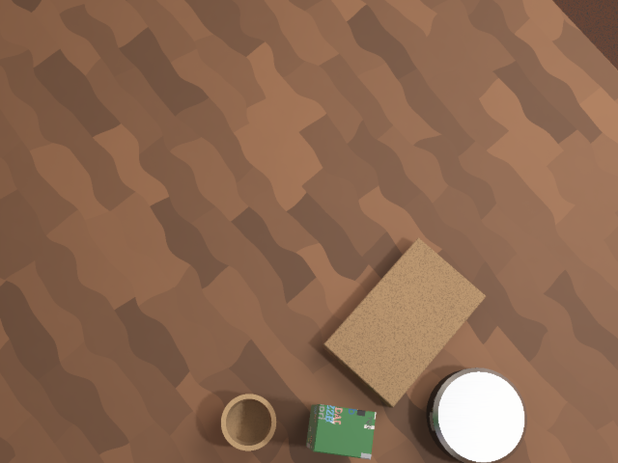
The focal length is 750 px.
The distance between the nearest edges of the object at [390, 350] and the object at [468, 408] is 0.02 metres.
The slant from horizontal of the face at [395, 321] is 0°.
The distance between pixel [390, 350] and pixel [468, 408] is 0.08 metres.
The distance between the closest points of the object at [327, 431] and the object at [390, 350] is 0.02 metres.
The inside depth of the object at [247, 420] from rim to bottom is 0.03 metres.
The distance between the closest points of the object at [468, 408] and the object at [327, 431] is 0.06 metres.
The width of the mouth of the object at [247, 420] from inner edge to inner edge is 0.04 metres.
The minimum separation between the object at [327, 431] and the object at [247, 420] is 0.03 metres.
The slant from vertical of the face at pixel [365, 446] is 90°.
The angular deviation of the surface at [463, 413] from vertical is 90°.
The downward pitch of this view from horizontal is 76°.
